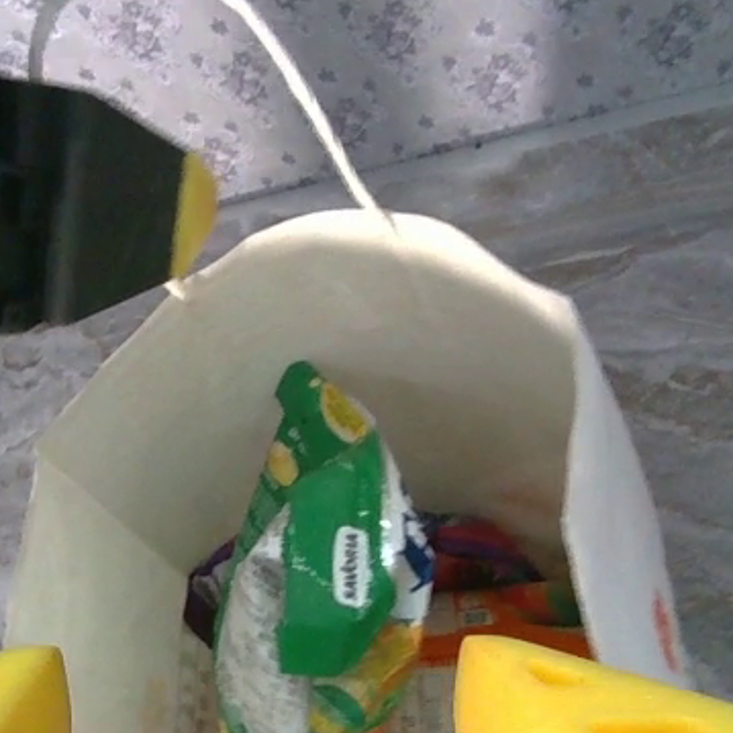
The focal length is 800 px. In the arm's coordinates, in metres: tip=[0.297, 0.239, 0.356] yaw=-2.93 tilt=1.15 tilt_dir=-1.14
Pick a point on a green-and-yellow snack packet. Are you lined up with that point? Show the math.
Green-and-yellow snack packet: at (337, 603)
Going straight down, the gripper lands: below the picture
Gap right in the picture ≈ -0.027 m
Gap up in the picture ≈ 0.051 m
Picture right, in the arm's axes = (cos(yaw), sin(yaw)) = (cos(-2.93), sin(-2.93)) = (-0.978, -0.210)
Picture up, in the arm's axes = (-sin(yaw), cos(yaw)) = (0.210, -0.978)
Move = gap right × picture right + gap up × picture up = -0.027 × (-0.978, -0.210) + 0.051 × (0.210, -0.978) = (0.037, -0.044) m
Goal = tip + move = (0.297, 0.239) + (0.037, -0.044) = (0.334, 0.195) m
Length of the move = √(0.037² + (-0.044)²) = 0.057 m
Lined up (within 0.02 m)? 0.057 ≥ 0.02, so no
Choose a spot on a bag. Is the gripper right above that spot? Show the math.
Bag: at (107, 566)
Going straight down, the gripper lands: below the picture
Gap right in the picture ≈ -0.117 m
Gap up in the picture ≈ 0.089 m
Picture right, in the arm's axes = (cos(yaw), sin(yaw)) = (cos(-2.93), sin(-2.93)) = (-0.978, -0.210)
Picture up, in the arm's axes = (-sin(yaw), cos(yaw)) = (0.210, -0.978)
Move = gap right × picture right + gap up × picture up = -0.117 × (-0.978, -0.210) + 0.089 × (0.210, -0.978) = (0.133, -0.062) m
Goal = tip + move = (0.297, 0.239) + (0.133, -0.062) = (0.430, 0.177) m
Length of the move = √(0.133² + (-0.062)²) = 0.147 m
Lined up (within 0.02 m)? 0.147 ≥ 0.02, so no
